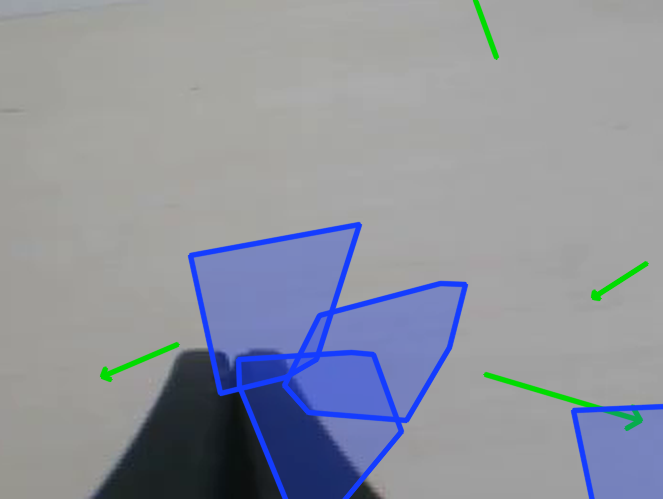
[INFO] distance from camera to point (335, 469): 9.1 centimeters
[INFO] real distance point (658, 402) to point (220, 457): 28.2 centimeters
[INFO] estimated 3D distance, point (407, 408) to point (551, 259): 10.4 centimeters
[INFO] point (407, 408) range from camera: 34.3 centimeters
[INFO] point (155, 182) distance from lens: 45.5 centimeters
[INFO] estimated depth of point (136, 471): 8.8 centimeters
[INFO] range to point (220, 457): 9.3 centimeters
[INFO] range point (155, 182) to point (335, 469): 37.8 centimeters
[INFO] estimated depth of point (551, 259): 40.7 centimeters
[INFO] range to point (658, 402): 34.6 centimeters
